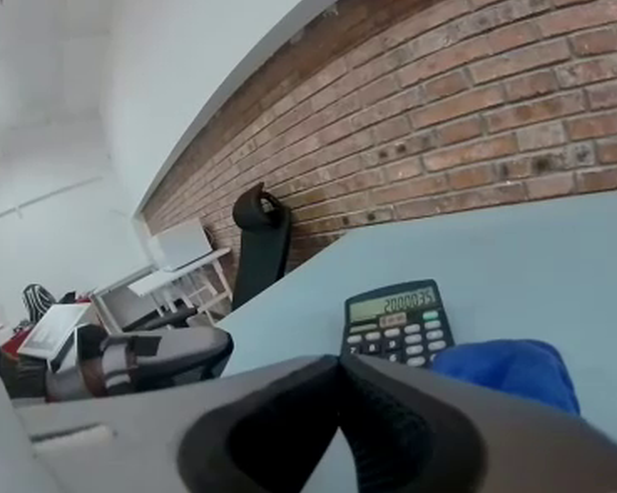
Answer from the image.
Please compute the straight-line distance between the spot at pixel (333,157) and the spot at pixel (442,184).
(A) 62.3 cm
(B) 106.3 cm
(C) 36.5 cm
(D) 21.4 cm
-> C
I'd like to know which is nearer the camera: the spot at pixel (196,249) or the spot at pixel (333,157).
(A) the spot at pixel (196,249)
(B) the spot at pixel (333,157)
-> B
Depth of the spot at pixel (494,109) from the viewer?
(A) 43.8 cm
(B) 26.1 cm
(C) 122.8 cm
(D) 73.3 cm
-> A
Hey, which is nearer the camera, the spot at pixel (291,119) or the spot at pixel (442,184)?
(A) the spot at pixel (442,184)
(B) the spot at pixel (291,119)
-> A
What's the length of the vector from the spot at pixel (398,10) to the spot at pixel (494,109)?
(A) 17.9 cm
(B) 35.3 cm
(C) 9.1 cm
-> B
